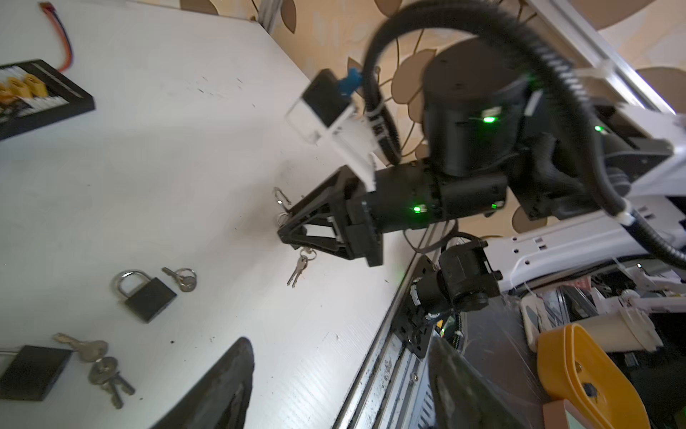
> in camera coordinates (x forward, y right, z down), what is the position of the padlock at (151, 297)? use centimeters.
[23.6, -19.0, 7.7]
> Identify the key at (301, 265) and give its position relative to the camera as x, y, z in centimeters, using the axes x forward, y right, z down.
[33.8, -5.8, 6.8]
